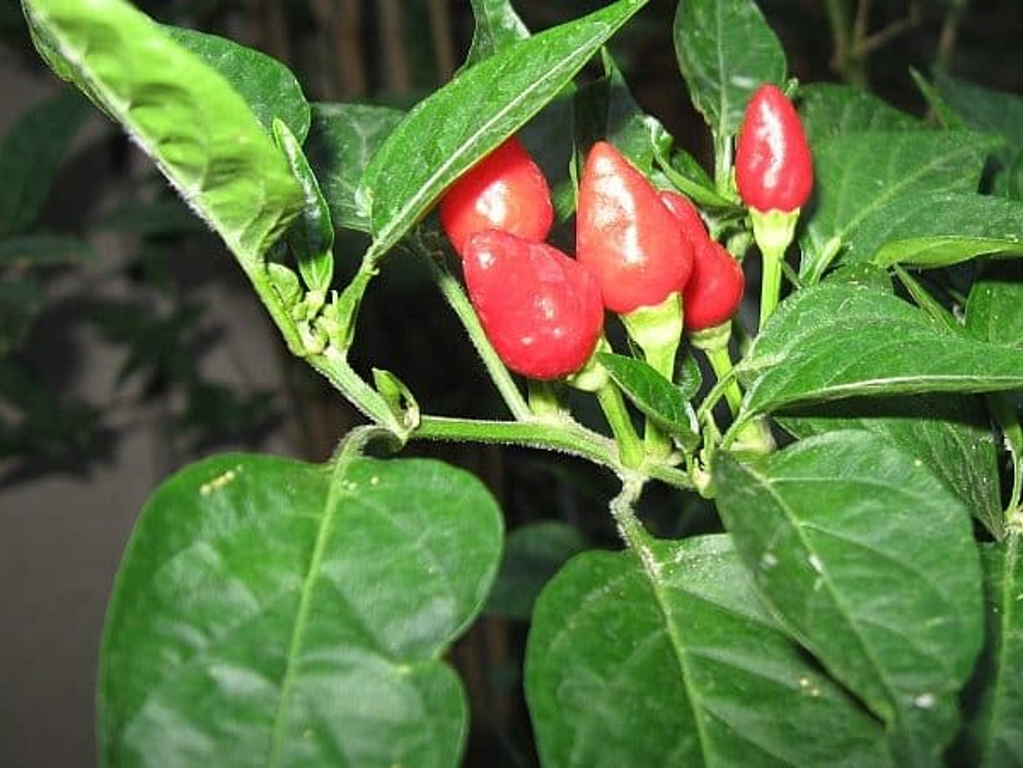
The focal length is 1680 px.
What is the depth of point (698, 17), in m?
0.25
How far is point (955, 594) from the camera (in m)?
0.17
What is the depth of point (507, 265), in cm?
19.0
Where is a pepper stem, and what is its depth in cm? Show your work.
Pixel: (657, 352)
Edge pixels: (657, 454), (658, 302)
Apparent span = sqrt((658 - 657)^2 + (454 - 302)^2) = 152 px
Physical span: about 1.9 cm
Distance = focal length * physical span / apparent span = 1680 * 1.9 / 152 = 21.0 cm
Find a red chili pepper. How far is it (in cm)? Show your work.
Pixel: (628, 234)
Edge pixels: (594, 145), (655, 304)
Apparent span = sqrt((655 - 594)^2 + (304 - 145)^2) = 170 px
Physical span: about 2.0 cm
Distance = focal length * physical span / apparent span = 1680 * 2.0 / 170 = 19.8 cm
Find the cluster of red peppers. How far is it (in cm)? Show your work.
Pixel: (612, 246)
Edge pixels: (469, 294), (810, 185)
Apparent span = sqrt((810 - 469)^2 + (294 - 185)^2) = 358 px
Physical span: about 4.2 cm
Distance = focal length * physical span / apparent span = 1680 * 4.2 / 358 = 19.7 cm
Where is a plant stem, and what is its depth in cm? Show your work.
Pixel: (543, 441)
Edge pixels: (423, 417), (689, 478)
Apparent span = sqrt((689 - 423)^2 + (478 - 417)^2) = 273 px
Physical span: about 3.4 cm
Distance = focal length * physical span / apparent span = 1680 * 3.4 / 273 = 20.9 cm
